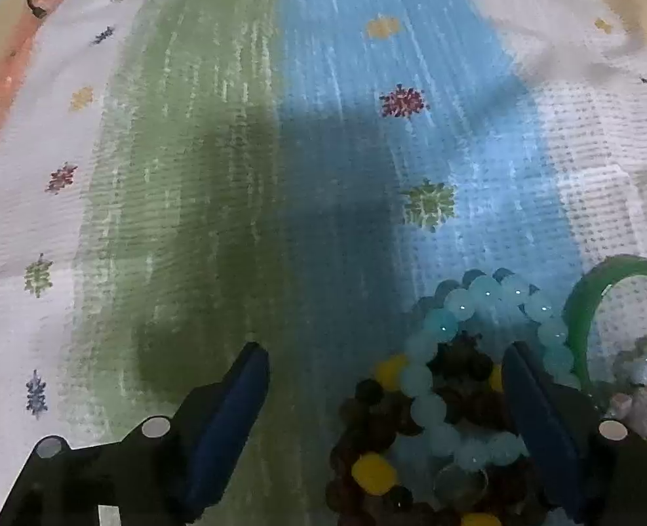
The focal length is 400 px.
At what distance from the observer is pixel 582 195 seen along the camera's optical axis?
14.3cm

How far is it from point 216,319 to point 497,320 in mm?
105

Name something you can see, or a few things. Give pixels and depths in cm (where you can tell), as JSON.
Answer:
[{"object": "striped woven cloth", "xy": [314, 77], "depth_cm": 18.4}, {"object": "pale aqua round-bead bracelet", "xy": [445, 334]}]

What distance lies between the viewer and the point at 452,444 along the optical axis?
0.399ft

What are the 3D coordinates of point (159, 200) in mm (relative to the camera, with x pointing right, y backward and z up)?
(-76, -172, 28)

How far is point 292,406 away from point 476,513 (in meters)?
0.074

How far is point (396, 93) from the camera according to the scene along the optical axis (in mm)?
174

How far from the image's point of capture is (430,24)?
18.6 cm

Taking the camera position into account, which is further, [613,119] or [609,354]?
[613,119]

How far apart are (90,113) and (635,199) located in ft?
0.960

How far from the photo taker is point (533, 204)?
0.146 metres

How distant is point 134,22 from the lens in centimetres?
22.5

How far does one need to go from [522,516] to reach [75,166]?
0.262 metres

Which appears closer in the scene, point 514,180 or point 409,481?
point 409,481

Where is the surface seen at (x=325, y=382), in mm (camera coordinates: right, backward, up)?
(0, -139, -42)

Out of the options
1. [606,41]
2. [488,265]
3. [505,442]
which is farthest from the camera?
[606,41]

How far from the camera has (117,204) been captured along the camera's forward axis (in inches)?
6.92

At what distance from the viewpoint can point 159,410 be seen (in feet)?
0.462
